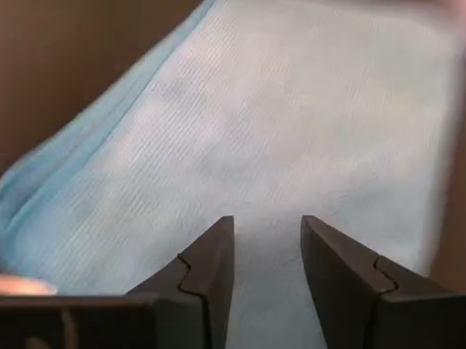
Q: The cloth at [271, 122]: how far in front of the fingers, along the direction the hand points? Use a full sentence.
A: For the fingertips to be even with the cloth at [271, 122], the arm must advance 5.6 centimeters.
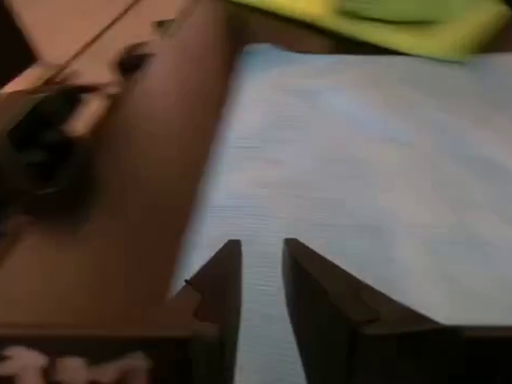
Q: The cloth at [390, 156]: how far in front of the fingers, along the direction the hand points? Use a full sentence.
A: For the fingertips to be even with the cloth at [390, 156], the arm must advance 7.6 centimeters.
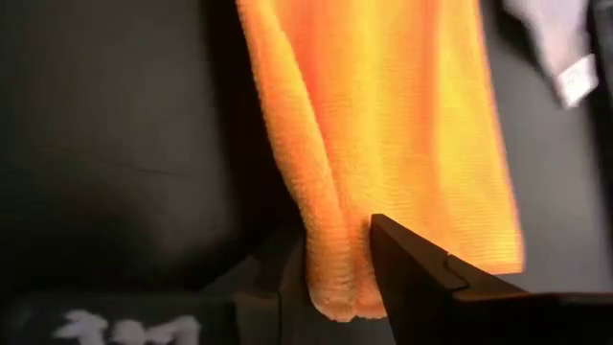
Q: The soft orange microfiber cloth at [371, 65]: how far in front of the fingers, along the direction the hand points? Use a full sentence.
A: For the fingertips to be even with the soft orange microfiber cloth at [371, 65], the arm must advance 3.5 centimeters.
